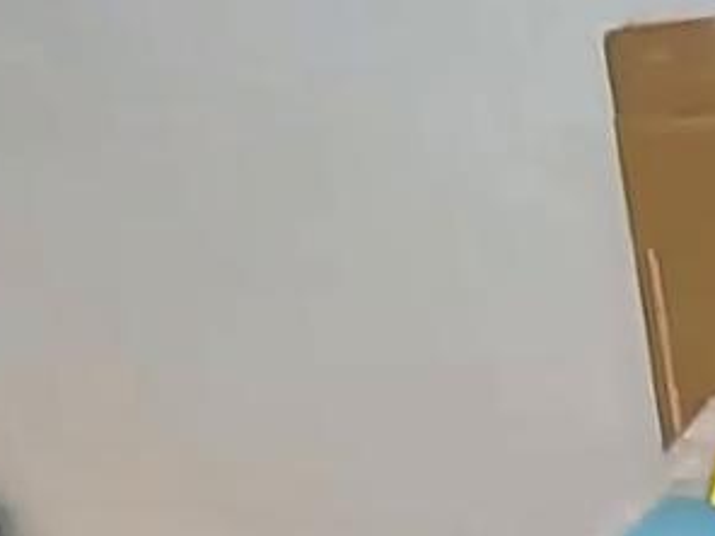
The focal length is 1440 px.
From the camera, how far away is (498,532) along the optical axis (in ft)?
5.21

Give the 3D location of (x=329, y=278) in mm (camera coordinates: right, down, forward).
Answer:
(-30, 12, 1566)

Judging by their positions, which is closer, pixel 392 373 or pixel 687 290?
pixel 687 290

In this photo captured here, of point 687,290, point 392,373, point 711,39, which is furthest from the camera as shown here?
point 392,373

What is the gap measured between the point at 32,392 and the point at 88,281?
141 millimetres

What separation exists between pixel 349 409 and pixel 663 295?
0.71 meters

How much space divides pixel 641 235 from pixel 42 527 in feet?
2.91

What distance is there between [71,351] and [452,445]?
17.56 inches

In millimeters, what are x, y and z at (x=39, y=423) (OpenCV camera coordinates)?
(-355, 174, 1606)

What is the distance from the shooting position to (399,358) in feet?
5.02

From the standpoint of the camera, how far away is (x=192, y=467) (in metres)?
1.66

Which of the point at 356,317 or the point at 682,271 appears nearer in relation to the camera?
the point at 682,271

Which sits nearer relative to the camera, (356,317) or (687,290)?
(687,290)

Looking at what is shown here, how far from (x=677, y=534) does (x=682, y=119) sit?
0.30 m

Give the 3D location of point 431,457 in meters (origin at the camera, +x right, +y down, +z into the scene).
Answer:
(0.082, 0.210, 1.586)

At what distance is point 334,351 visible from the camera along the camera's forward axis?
5.353 feet

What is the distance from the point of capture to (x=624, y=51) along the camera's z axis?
922 mm

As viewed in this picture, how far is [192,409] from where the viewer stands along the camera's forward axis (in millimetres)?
1666

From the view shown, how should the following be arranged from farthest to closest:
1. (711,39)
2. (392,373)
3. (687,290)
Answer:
(392,373) → (687,290) → (711,39)

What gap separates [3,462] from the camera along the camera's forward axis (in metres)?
1.59

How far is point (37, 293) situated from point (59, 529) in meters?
0.27

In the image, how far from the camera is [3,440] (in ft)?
5.18

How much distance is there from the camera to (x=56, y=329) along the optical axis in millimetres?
1621
